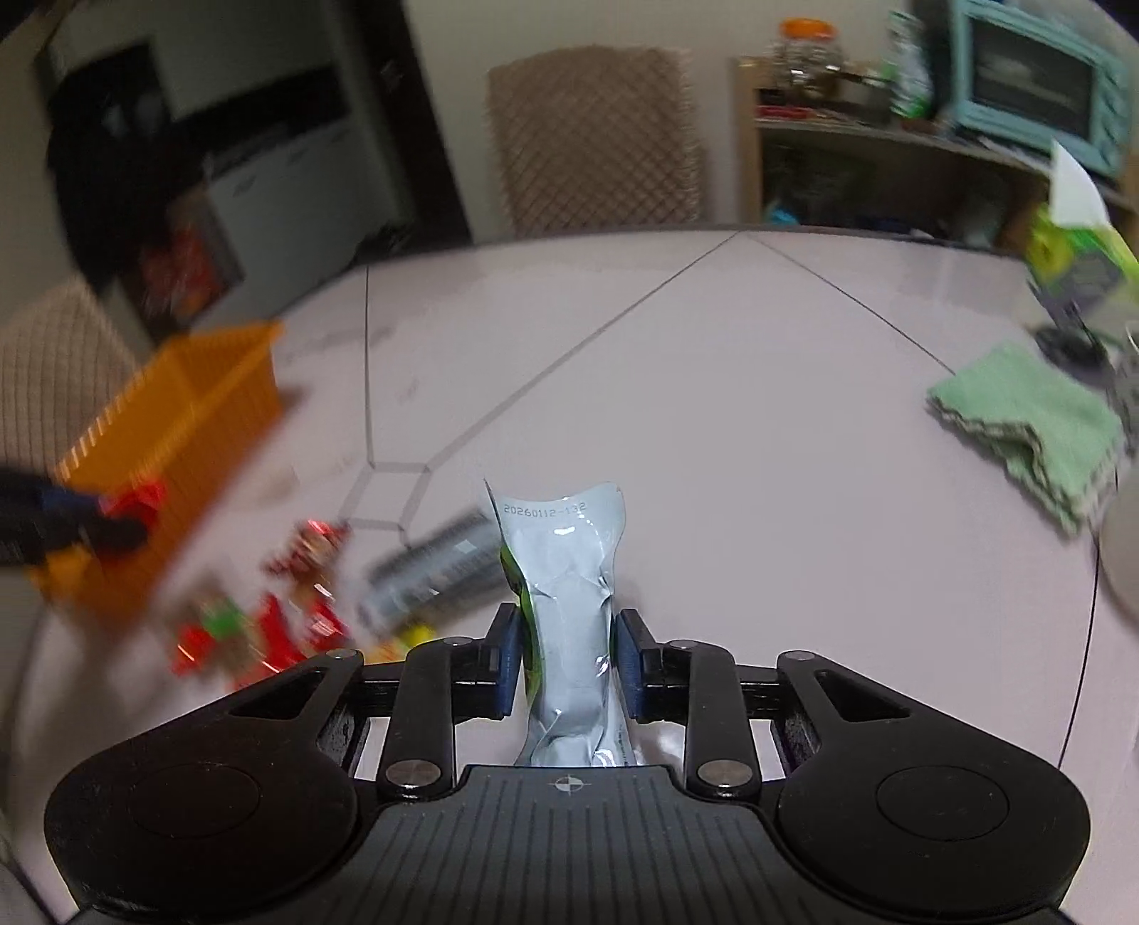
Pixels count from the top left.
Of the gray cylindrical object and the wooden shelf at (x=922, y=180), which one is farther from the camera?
That's the wooden shelf.
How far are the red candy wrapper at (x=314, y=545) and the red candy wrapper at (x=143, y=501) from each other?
My estimate is 3.8 inches.
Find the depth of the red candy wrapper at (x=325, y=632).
I'd estimate 8.5 inches.
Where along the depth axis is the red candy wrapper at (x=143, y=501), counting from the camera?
The red candy wrapper at (x=143, y=501) sits about 7.7 inches away.
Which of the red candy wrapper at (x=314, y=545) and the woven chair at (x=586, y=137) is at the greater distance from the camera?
The woven chair is more distant.
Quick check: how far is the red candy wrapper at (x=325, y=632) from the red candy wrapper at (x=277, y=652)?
~1.0 inches
